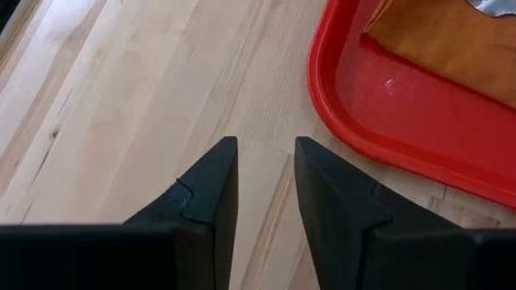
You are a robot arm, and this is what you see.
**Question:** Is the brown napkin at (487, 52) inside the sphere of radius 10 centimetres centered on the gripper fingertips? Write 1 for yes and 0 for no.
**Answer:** 0

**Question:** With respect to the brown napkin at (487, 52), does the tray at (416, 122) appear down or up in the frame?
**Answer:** Down

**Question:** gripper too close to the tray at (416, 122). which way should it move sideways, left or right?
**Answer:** Left

